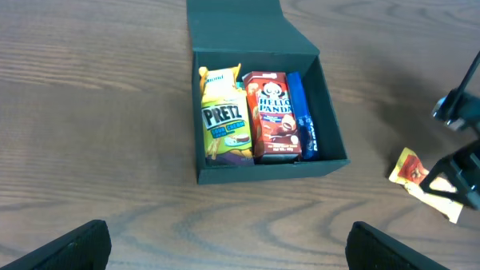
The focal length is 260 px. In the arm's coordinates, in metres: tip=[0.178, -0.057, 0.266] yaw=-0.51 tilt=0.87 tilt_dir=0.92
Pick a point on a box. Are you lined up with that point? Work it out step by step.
Box: at (243, 32)
Going straight down, the gripper lands at: (191, 248)
Gap right in the picture ≈ 0.065 m
Gap up in the picture ≈ 0.345 m
Picture right, in the arm's axes = (cos(yaw), sin(yaw)) = (cos(-0.51), sin(-0.51)) = (0.873, -0.488)
Picture up, in the arm's axes = (-sin(yaw), cos(yaw)) = (0.488, 0.873)
Move = gap right · picture right + gap up · picture up = 0.065 · (0.873, -0.488) + 0.345 · (0.488, 0.873) = (0.225, 0.269) m
Goal = tip + move = (0.178, -0.057) + (0.225, 0.269) = (0.403, 0.212) m
Length of the move = √(0.225² + 0.269²) = 0.351 m
Lined up (within 0.02 m)? 0.351 ≥ 0.02, so no
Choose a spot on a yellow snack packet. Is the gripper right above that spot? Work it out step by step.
Yellow snack packet: at (410, 173)
Going straight down, the gripper lands at: (191, 248)
Gap right in the picture ≈ 0.343 m
Gap up in the picture ≈ 0.115 m
Picture right, in the arm's axes = (cos(yaw), sin(yaw)) = (cos(-0.51), sin(-0.51)) = (0.873, -0.488)
Picture up, in the arm's axes = (-sin(yaw), cos(yaw)) = (0.488, 0.873)
Move = gap right · picture right + gap up · picture up = 0.343 · (0.873, -0.488) + 0.115 · (0.488, 0.873) = (0.356, -0.067) m
Goal = tip + move = (0.178, -0.057) + (0.356, -0.067) = (0.534, -0.124) m
Length of the move = √(0.356² + (-0.067)²) = 0.362 m
Lined up (within 0.02 m)? 0.362 ≥ 0.02, so no
